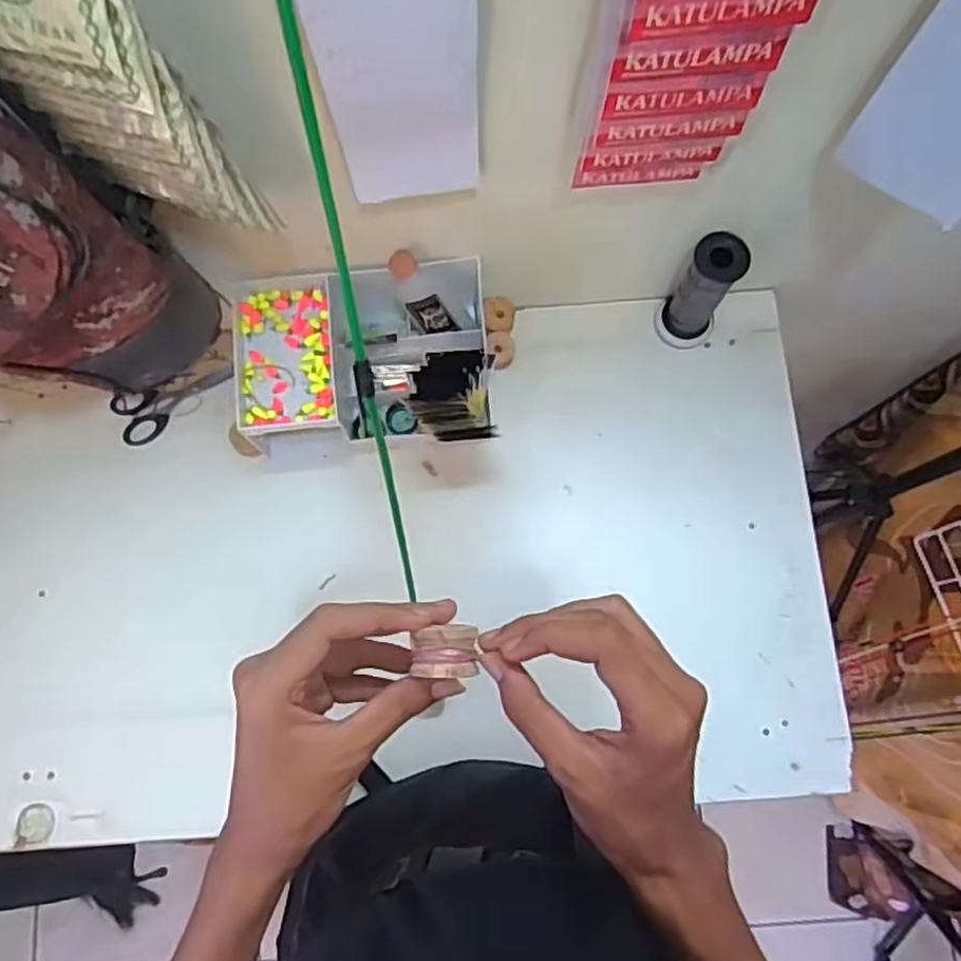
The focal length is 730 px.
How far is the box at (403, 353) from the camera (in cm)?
71.0
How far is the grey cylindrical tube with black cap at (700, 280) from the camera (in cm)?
72.3
